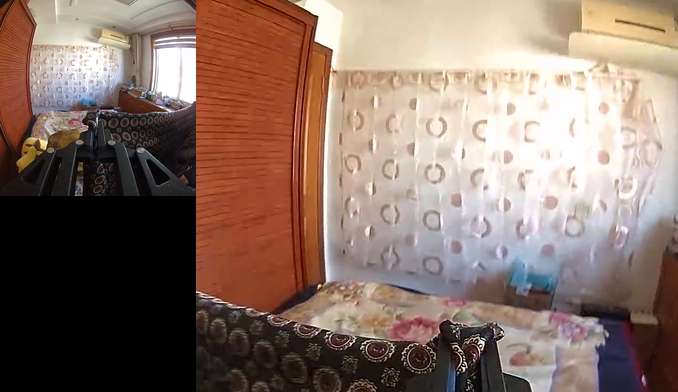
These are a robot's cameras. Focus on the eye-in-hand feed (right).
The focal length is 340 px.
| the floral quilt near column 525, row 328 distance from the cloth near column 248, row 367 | 1.34 meters |
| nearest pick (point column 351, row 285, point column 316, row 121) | point column 351, row 285 |
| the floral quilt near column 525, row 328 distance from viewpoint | 1.33 meters |
